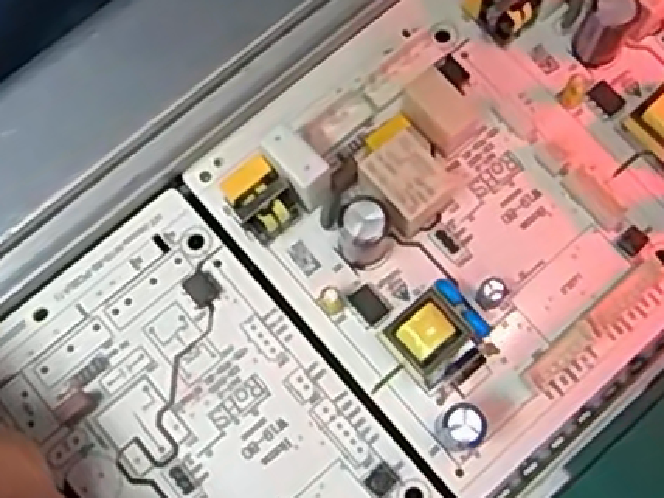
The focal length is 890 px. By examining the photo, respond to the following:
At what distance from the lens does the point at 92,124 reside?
0.228m

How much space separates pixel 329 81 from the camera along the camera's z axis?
0.788 feet

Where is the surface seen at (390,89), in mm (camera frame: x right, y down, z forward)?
(16, -43, 237)

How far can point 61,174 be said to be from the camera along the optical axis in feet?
0.738

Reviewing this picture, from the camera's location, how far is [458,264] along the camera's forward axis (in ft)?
0.744

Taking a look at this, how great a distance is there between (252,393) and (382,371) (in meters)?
0.033

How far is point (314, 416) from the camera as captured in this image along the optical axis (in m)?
0.220

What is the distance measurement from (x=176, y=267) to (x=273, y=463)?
0.055 meters

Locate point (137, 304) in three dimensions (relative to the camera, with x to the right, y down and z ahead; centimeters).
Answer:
(-4.9, 1.4, 22.9)

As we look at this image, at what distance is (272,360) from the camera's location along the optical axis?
0.735 ft

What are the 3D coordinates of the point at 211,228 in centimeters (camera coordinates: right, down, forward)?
(-3.1, -0.5, 23.3)

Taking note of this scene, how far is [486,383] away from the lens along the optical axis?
22.1 cm

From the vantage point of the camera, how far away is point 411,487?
21.6cm

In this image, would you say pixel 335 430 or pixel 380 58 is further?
pixel 380 58

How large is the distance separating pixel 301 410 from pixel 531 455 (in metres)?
0.058

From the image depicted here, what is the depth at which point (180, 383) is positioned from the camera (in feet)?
0.734

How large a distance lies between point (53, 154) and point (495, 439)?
13.0 cm

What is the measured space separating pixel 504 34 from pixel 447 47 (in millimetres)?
17
